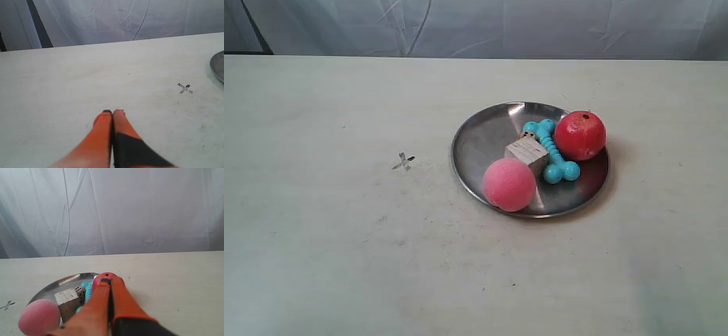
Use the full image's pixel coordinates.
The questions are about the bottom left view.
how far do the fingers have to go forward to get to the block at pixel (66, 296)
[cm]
24.6 cm
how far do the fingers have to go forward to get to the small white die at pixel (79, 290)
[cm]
29.3 cm
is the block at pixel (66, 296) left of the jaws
yes
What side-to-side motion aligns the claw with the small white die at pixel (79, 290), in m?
0.083 m to the left
